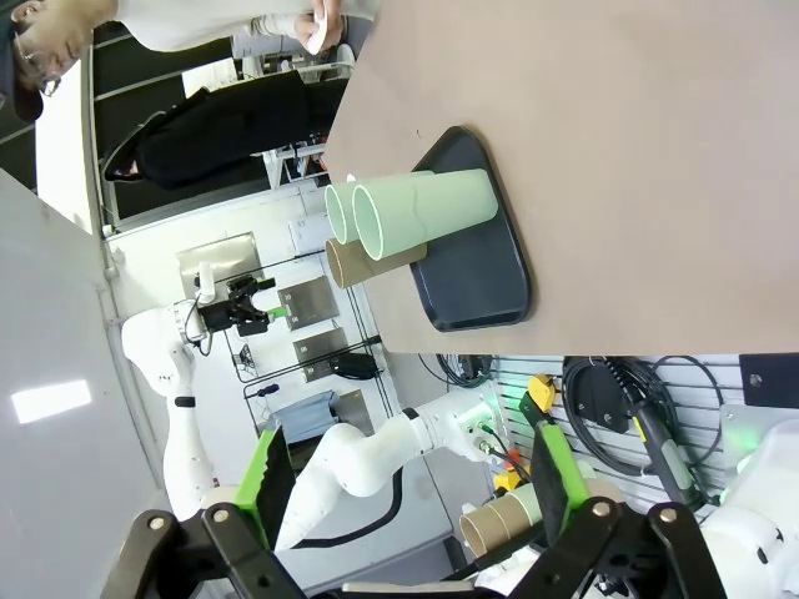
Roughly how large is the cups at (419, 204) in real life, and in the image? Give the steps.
Actual size ≈ 16.8 cm
Opposite edges: (356, 226), (489, 182)
Size in the image = √((489 - 356)² + (226 - 182)²) = 140 px
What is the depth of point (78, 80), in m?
3.350
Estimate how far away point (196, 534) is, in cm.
8.4
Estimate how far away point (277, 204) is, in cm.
421.8
